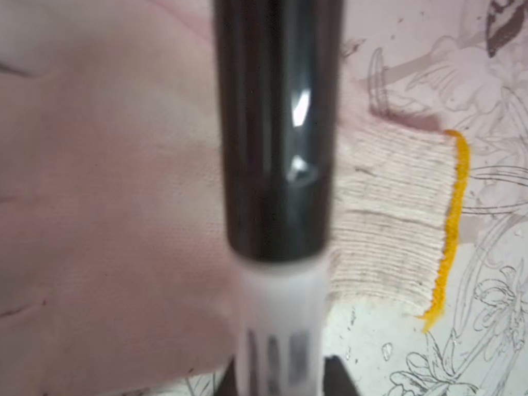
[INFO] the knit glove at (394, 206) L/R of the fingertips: right
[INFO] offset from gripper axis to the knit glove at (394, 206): 1 inch to the right, 1 inch up
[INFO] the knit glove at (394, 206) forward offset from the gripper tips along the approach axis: 2 inches
